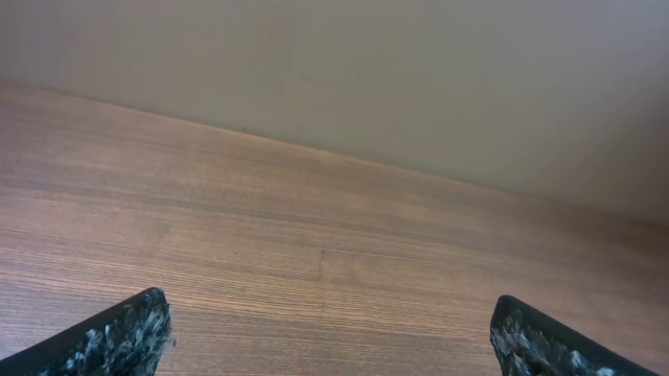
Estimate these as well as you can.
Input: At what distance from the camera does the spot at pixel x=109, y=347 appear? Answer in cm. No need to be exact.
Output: Depth: 7 centimetres.
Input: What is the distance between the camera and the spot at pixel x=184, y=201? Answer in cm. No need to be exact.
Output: Its depth is about 39 centimetres.
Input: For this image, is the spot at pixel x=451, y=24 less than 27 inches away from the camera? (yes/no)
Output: Yes.
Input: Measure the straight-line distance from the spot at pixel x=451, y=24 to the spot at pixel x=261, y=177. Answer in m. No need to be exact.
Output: It's about 0.39 metres.
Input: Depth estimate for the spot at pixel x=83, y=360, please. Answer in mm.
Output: That's 64 millimetres.
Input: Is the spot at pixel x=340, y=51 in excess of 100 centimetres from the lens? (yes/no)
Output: No.
